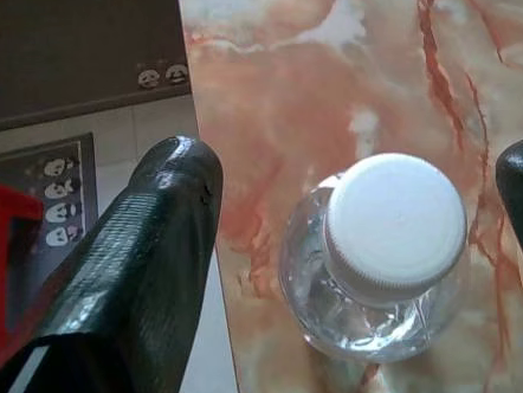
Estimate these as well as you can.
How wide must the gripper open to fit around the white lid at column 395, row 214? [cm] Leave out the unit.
2.7
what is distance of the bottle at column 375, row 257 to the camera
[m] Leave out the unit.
0.090
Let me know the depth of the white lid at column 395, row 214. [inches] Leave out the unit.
3.7
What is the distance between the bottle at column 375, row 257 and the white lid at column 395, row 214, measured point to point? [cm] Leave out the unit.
0.9
